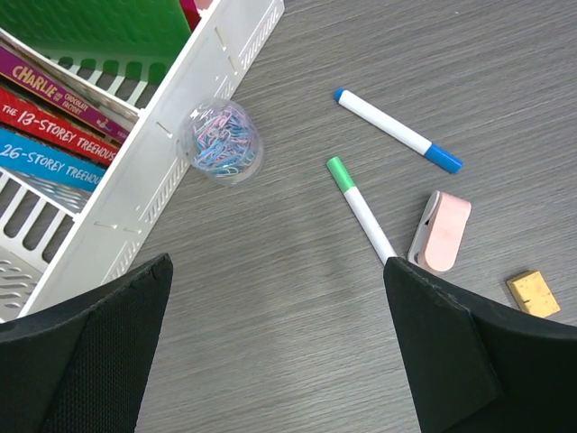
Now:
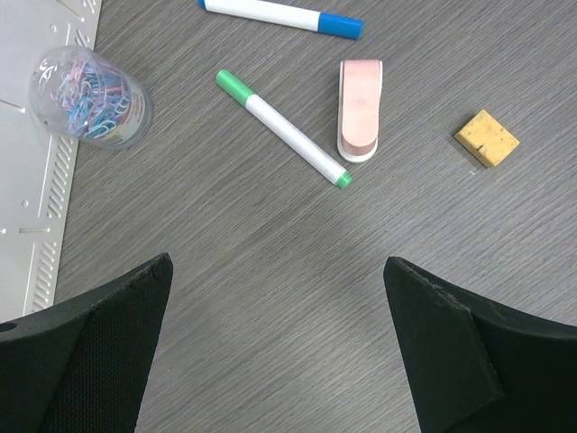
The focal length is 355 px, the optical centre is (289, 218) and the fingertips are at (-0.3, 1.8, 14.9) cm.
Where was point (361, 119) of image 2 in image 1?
[443, 248]
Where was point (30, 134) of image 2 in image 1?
[165, 154]
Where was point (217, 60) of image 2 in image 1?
[332, 145]
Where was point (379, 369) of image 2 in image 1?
out of view
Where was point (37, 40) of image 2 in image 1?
[202, 85]
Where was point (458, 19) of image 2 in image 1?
[538, 189]
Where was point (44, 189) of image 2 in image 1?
[153, 199]
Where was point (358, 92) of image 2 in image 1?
[447, 224]
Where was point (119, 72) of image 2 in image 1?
[254, 129]
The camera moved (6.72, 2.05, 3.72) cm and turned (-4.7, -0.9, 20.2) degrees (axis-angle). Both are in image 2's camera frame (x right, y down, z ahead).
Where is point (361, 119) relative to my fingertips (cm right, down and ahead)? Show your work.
Match in image 1: (443, 248)
Lens distortion: small
With the camera's turn undone = (443, 248) rotated by (4.7, 0.9, -20.2) degrees = (446, 163)
Parallax in x = 446 - 361 = 85 px
Pixels from centre = 446 - 289 = 157 px
Depth = (focal length · move right - pixels from centre · move ahead) / parallax = (355 · 6.72 - 157 · 3.72) / 85 = (2385.6 - 584.04) / 85 = 1801.56 / 85 = 21.2 cm
Right of the camera = (x - centre x) · depth / focal length = (361 - 289) · 21.2 / 355 = 4.3 cm
Down from the camera = (y - centre y) · depth / focal length = (119 - 218) · 21.2 / 355 = -5.9 cm
From the fingertips = (right, down, depth) - fingertips = (4.3, -5.9, 21.2) - (-0.3, 1.8, 14.9) = (4.6, -7.7, 6.3) cm
Between the fingers? no
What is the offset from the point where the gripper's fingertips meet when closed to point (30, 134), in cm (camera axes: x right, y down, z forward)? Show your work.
Match in image 1: (165, 154)
Lens distortion: small
With the camera's turn undone = (165, 154) rotated by (4.7, 0.9, -20.2) degrees = (150, 171)
Parallax in x = 150 - 30 = 120 px
Pixels from centre = 150 - 289 = -139 px
Depth = (focal length · move right - pixels from centre · move ahead) / parallax = (355 · 6.72 - (-139) · 3.72) / 120 = (2385.6 - (-517.08)) / 120 = 2902.68 / 120 = 24.2 cm
Right of the camera ≈ -17.9 cm
Down from the camera ≈ -5.8 cm
From the fingertips = (right, down, depth) - fingertips = (-17.9, -5.8, 24.2) - (-0.3, 1.8, 14.9) = (-17.6, -7.6, 9.3) cm
Between the fingers? no
